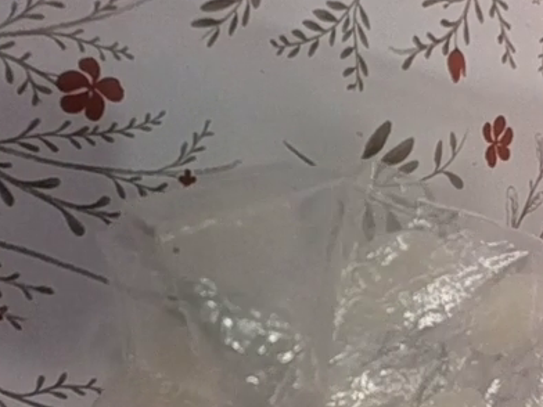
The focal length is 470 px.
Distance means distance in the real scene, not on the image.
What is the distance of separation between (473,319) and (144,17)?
141mm

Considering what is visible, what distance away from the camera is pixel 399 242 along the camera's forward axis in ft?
0.455

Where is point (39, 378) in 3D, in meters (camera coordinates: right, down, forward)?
(-0.060, 0.045, 0.106)

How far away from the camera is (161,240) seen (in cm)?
11.6

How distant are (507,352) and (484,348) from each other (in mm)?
16

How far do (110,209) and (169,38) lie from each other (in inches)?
1.69

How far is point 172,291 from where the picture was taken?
11.9 cm

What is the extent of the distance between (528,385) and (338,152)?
0.140 meters

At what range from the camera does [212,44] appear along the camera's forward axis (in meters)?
0.110

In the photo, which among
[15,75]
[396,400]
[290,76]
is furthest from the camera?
[396,400]

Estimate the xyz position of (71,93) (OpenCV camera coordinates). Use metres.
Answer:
(-0.046, -0.025, 0.100)

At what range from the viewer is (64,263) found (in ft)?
0.344

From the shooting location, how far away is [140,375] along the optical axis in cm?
12.0

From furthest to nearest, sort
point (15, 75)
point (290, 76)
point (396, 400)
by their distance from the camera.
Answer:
point (396, 400)
point (290, 76)
point (15, 75)

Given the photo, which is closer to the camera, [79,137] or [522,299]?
[79,137]

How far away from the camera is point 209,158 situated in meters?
0.114

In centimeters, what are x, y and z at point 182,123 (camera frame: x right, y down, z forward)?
(-2.1, -1.9, 11.0)

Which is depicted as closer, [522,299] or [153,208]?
[153,208]

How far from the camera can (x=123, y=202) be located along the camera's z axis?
0.108 m

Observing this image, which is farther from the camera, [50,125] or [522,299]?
[522,299]

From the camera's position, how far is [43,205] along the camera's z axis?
3.99 inches

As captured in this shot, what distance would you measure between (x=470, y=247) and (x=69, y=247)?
122 mm

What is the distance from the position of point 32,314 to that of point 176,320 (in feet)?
0.124
